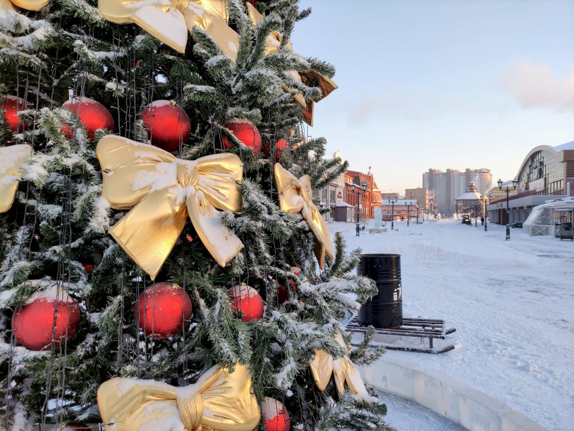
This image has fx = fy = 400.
**The black metal barrel nearer to the lens than pixel <39, 324>?**
No.

**Not the pixel distance, the real one: how far is pixel <327, 273> from the black metal barrel at <387, 291>? Tell me briefly.**
7.9 feet

**depth of pixel <170, 126>
Tell me briefly.**
Approximately 4.9 feet.

**Looking at this photo, would you say pixel <155, 221> is nearer to the camera than pixel <327, 273>?**
Yes.

**Estimate how far pixel <39, 324> lies from pixel <170, 126> in the physical scene. Tell me briefly.**
Looks like 2.7 feet.

